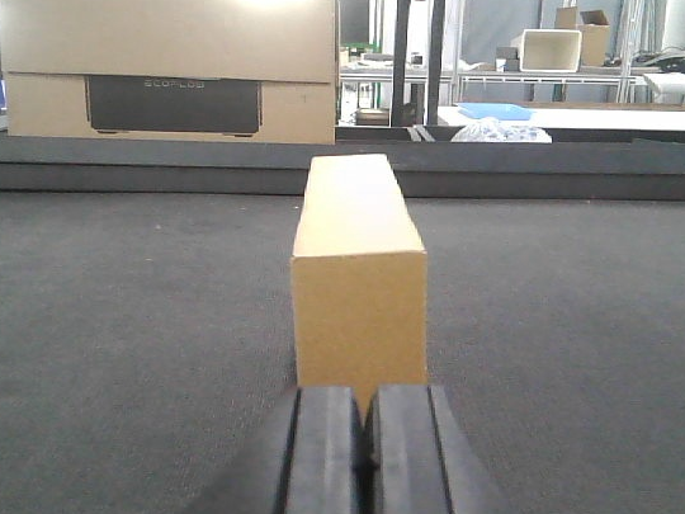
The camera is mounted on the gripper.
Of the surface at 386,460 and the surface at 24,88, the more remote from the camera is the surface at 24,88.
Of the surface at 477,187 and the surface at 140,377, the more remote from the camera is the surface at 477,187.
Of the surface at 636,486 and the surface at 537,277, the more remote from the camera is the surface at 537,277.
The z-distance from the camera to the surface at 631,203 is 36 in.
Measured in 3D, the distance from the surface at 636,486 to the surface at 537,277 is 12 in.
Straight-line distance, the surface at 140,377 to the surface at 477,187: 25 in.
